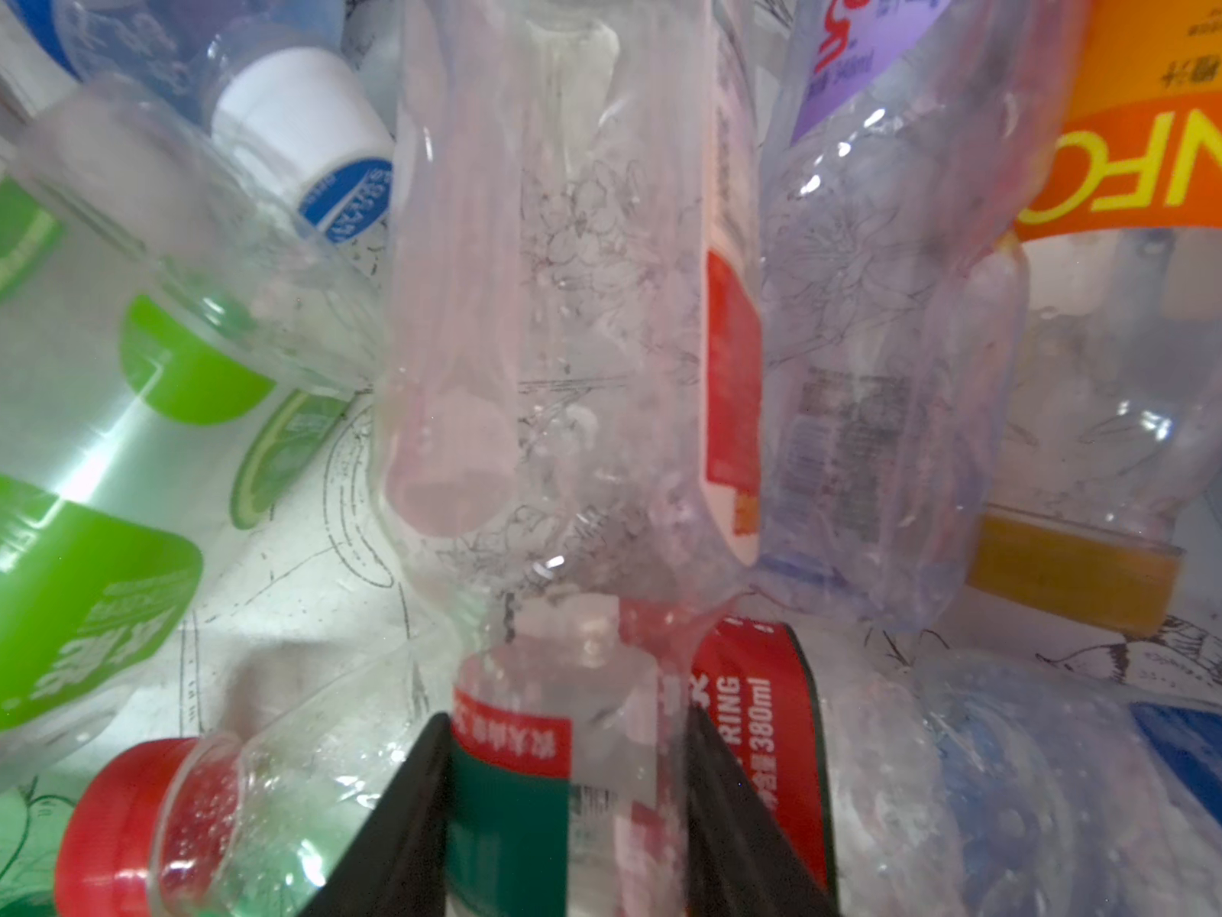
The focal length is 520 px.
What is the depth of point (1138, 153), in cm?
10.1
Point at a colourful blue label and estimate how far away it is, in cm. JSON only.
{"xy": [346, 202], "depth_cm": 11.5}
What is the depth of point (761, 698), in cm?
10.7
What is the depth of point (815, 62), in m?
0.111
